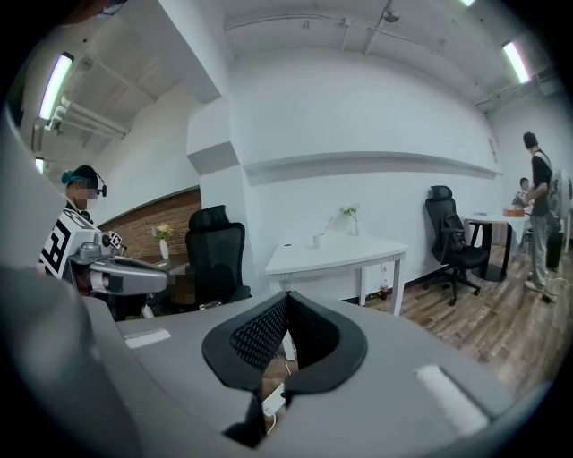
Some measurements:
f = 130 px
point [284, 112] camera distance - 98.5cm
the plant at pixel [351, 210] camera distance - 106.0cm
